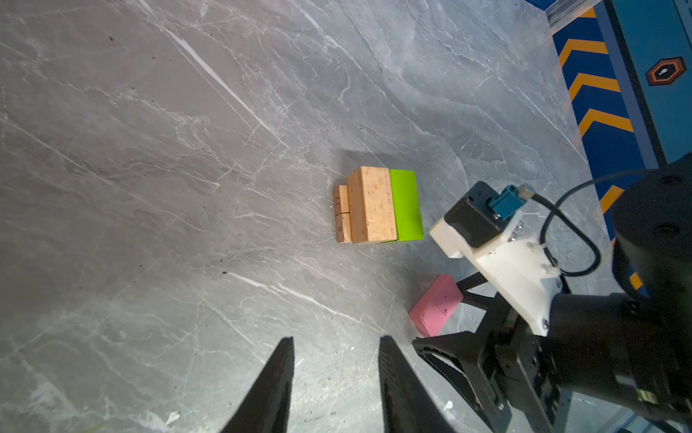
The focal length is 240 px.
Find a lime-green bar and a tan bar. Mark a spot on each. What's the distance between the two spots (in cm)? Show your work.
Lime-green bar: at (406, 204), depth: about 21.8 cm
Tan bar: at (374, 204), depth: about 20.4 cm
Gap in the image plane: about 3.1 cm
Depth gap = 21.8 - 20.4 = 1.4 cm
Straight-line distance = sqrt(gap in the image plane^2 + depth gap^2) = sqrt(3.1^2 + 1.4^2) = 3.4 cm
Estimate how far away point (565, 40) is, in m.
0.571
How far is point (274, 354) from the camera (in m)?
0.083
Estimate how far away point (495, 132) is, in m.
0.371
